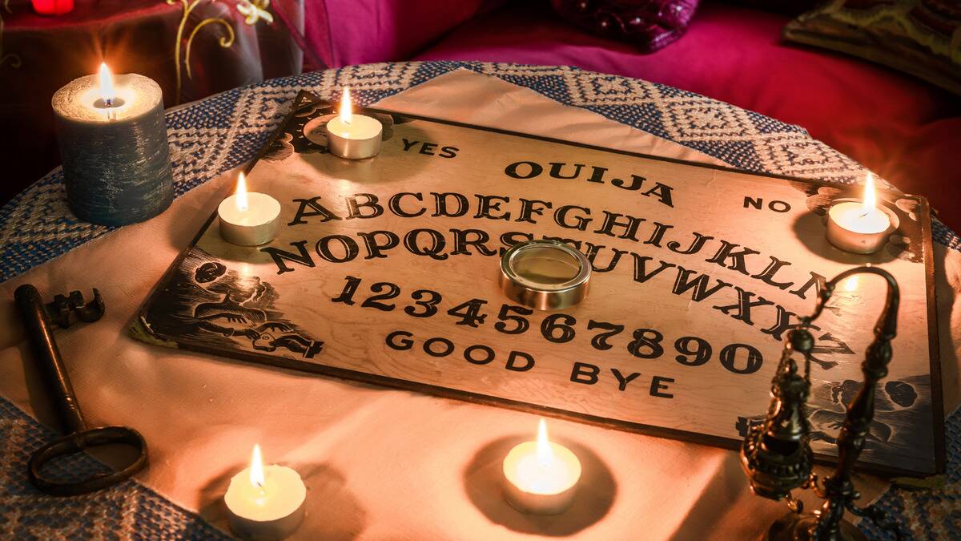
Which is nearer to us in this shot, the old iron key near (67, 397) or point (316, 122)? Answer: The old iron key near (67, 397).
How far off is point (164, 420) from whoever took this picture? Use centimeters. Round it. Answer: 74 cm.
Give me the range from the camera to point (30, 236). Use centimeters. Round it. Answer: 85 cm.
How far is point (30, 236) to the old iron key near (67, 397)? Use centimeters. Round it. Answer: 16 cm.
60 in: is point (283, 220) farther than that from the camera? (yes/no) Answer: No.
